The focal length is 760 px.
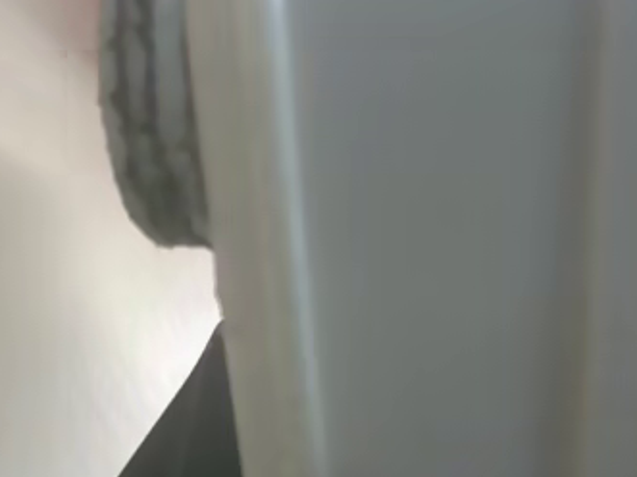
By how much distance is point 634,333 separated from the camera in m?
0.06

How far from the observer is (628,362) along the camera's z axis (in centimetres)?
6.0

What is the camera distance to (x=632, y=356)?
5.9 cm

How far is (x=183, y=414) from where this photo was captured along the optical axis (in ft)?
0.23
